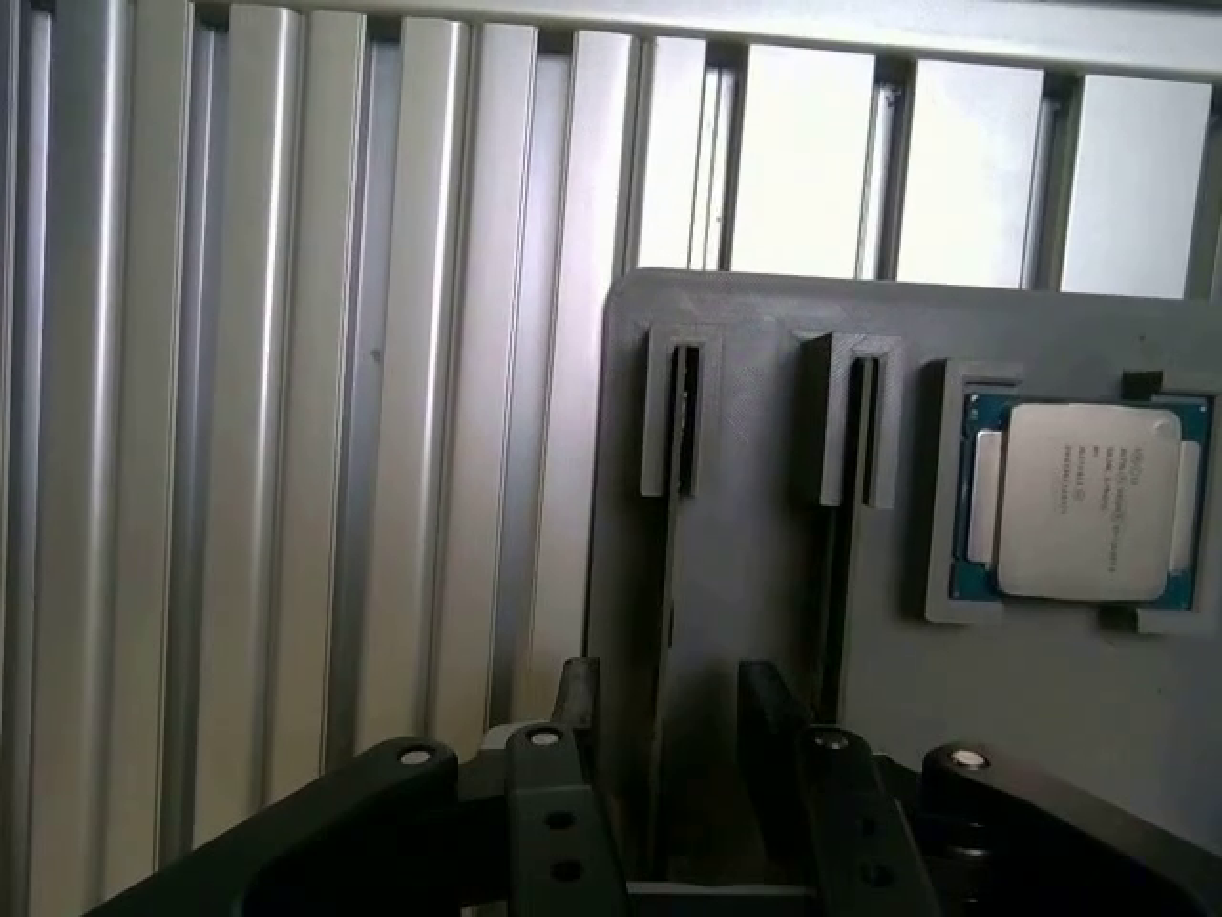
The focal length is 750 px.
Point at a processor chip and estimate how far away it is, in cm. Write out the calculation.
Location: (1093, 469)
Edge pixels: (1080, 599), (1096, 405)
Span in the image = √((1096 − 1080)² + (599 − 405)²) = 195 px
Real span ≈ 4.2 cm
Distance from the camera = focal length × real span ÷ span in the image = 750 × 4.2 ÷ 195 = 16.2 cm
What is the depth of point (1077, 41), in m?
0.174
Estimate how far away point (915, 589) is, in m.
0.174
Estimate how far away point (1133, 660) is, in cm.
17.5
